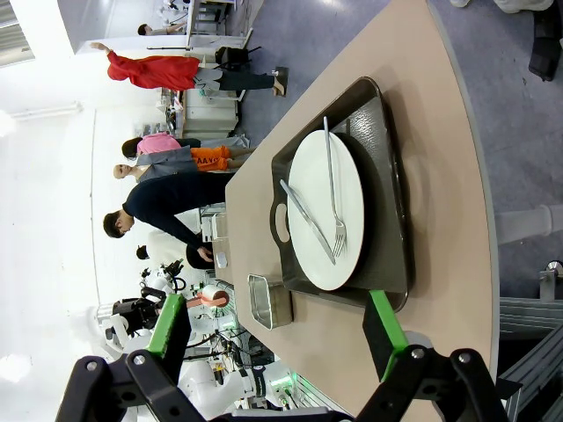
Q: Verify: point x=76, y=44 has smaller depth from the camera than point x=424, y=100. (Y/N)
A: N
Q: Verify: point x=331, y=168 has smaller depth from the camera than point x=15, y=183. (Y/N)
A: Y
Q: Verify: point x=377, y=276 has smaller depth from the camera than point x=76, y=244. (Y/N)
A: Y
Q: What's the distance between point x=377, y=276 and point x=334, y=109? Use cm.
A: 24.9 cm
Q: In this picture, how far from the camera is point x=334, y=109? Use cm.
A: 45.3 cm
